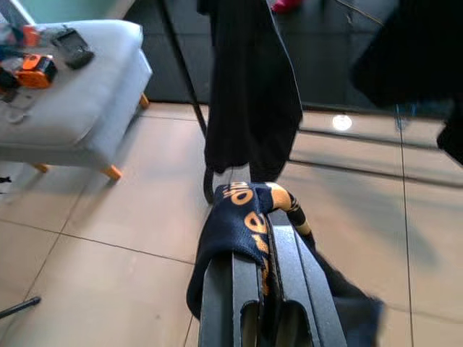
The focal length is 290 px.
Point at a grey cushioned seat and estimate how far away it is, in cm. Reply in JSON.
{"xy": [79, 95], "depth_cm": 82.0}
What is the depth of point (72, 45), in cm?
88.3
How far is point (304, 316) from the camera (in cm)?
6.4
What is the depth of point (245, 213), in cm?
9.0
